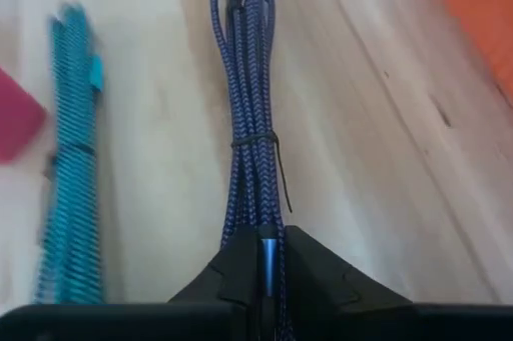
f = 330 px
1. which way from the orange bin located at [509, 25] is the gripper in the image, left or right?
Left
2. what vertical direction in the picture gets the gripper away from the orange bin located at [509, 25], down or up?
Down
